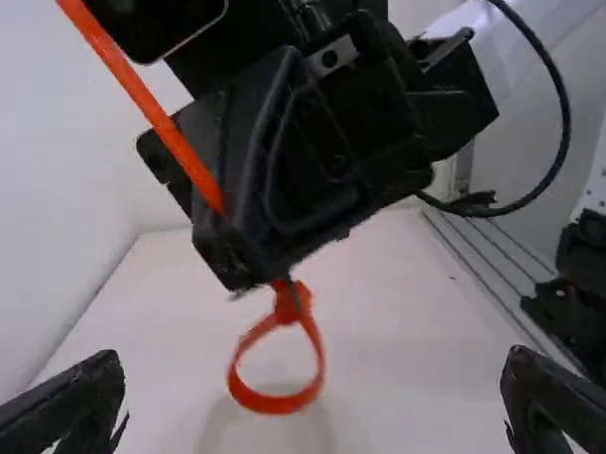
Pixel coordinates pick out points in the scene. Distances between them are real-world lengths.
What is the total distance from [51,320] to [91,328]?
0.059 m

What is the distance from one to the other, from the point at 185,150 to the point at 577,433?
0.091m

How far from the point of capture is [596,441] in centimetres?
6.4

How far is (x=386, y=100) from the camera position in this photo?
0.466 ft

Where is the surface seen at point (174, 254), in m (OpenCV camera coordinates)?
(-0.280, 0.059, 0.846)

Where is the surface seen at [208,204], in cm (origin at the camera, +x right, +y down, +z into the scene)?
(-1.9, -0.5, 7.9)

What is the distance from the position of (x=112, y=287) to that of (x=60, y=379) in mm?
739

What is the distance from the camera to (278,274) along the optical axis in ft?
0.260

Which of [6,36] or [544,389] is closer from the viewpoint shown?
[544,389]

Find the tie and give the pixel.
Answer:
(280,369)

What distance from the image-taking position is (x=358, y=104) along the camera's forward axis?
14.3cm

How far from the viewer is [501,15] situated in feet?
0.763

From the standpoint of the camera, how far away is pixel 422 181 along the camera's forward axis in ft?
0.458

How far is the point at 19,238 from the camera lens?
1.829ft

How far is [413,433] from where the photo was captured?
0.409 m

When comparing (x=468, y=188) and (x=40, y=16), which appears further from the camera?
(x=468, y=188)

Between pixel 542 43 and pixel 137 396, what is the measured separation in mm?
551
